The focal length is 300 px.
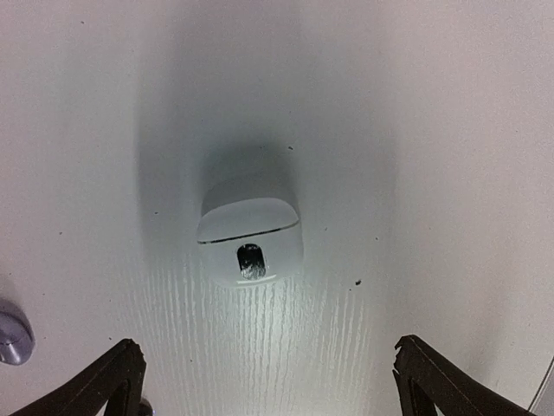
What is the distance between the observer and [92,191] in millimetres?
157

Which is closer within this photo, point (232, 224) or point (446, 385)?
point (446, 385)

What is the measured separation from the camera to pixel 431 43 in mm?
146

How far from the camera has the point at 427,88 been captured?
151 millimetres

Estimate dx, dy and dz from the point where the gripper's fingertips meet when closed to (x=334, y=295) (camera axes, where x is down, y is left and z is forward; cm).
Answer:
(-0.1, -3.8, 7.7)

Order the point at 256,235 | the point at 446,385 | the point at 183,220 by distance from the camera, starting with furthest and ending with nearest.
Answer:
the point at 183,220, the point at 256,235, the point at 446,385

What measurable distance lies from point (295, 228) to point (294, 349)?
87 millimetres

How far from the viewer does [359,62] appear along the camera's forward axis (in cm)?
14.8

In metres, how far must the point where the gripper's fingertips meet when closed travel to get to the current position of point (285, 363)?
0.098

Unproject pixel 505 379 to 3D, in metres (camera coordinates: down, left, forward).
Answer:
(0.165, -0.227, 0.193)

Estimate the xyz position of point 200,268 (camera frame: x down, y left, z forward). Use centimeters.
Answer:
(3.4, 4.1, 16.5)

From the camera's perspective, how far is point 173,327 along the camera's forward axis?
17.2 cm

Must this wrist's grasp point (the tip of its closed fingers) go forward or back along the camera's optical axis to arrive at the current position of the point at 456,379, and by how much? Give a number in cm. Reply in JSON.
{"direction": "back", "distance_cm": 3.2}

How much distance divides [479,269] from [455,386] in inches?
5.90

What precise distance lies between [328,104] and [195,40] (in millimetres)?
83

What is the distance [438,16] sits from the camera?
0.468ft

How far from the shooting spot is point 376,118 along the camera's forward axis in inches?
6.05

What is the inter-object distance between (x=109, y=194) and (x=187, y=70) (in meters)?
0.084

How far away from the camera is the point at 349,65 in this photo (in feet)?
0.487

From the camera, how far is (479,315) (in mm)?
178

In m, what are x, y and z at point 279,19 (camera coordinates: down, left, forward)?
(-0.105, -0.004, 0.143)

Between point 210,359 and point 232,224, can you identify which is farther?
point 210,359

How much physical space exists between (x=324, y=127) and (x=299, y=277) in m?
0.085

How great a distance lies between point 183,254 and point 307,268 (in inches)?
2.80

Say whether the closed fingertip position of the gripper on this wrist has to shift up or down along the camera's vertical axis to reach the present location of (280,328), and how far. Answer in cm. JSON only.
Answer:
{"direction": "down", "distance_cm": 2.1}

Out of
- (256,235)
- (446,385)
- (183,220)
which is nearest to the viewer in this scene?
(446,385)
